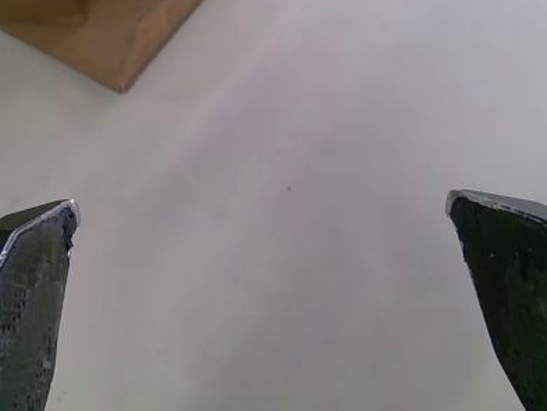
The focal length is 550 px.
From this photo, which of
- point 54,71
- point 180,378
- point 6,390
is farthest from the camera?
point 54,71

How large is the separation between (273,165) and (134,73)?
60 millimetres

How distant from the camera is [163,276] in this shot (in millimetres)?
148

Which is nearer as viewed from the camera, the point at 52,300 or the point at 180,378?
the point at 52,300

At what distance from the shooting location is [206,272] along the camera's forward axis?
149 millimetres

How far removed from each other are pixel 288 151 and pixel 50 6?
0.333ft

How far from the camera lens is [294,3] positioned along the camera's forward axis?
0.193 meters

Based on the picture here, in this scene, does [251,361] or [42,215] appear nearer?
[42,215]

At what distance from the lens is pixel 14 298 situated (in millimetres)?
71

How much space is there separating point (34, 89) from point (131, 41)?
0.039m

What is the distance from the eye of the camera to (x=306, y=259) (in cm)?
14.9

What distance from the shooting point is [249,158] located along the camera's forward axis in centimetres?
16.6

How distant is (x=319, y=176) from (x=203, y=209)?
0.115 feet

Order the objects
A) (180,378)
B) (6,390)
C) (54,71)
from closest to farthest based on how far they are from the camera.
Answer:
(6,390) < (180,378) < (54,71)

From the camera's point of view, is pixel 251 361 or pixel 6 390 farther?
pixel 251 361

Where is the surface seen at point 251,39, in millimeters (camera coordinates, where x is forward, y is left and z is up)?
(188, 8, 57)

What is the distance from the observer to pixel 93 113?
177mm

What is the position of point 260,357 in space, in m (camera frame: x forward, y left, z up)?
(0.138, 0.003, -0.038)

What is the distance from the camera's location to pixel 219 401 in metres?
0.133

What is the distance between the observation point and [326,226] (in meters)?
0.153

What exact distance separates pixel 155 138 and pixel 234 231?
4.2 centimetres

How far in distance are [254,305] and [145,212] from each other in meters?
0.043

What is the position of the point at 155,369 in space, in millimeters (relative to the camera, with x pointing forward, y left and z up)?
(136, 30, -41)
